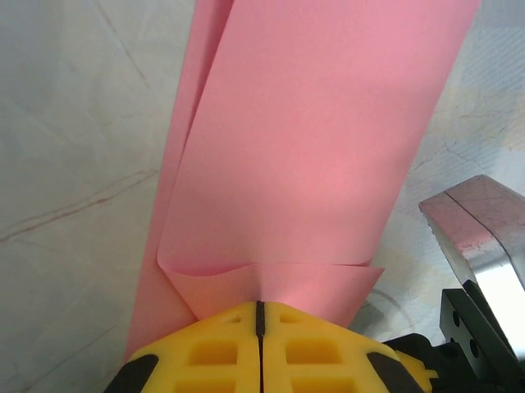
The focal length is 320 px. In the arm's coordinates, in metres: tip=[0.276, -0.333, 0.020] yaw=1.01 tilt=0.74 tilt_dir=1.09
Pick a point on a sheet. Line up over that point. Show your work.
Sheet: at (312, 147)
Spot straight below the gripper: (254, 314)
Gap right in the image ≈ 0.020 m
Gap up in the image ≈ 0.048 m
Image right, in the arm's axes = (cos(yaw), sin(yaw)) = (cos(1.01), sin(1.01)) = (0.532, 0.847)
Image up, in the arm's axes = (-sin(yaw), cos(yaw)) = (-0.847, 0.532)
Move = gap right · image right + gap up · image up = 0.020 · (0.532, 0.847) + 0.048 · (-0.847, 0.532) = (-0.030, 0.042) m
New position = tip + move = (0.276, -0.333) + (-0.030, 0.042) = (0.246, -0.291) m
Length of the move = √((-0.030)² + 0.042²) = 0.052 m
Lined up before moving (within 0.02 m)? 0.052 ≥ 0.02, so no
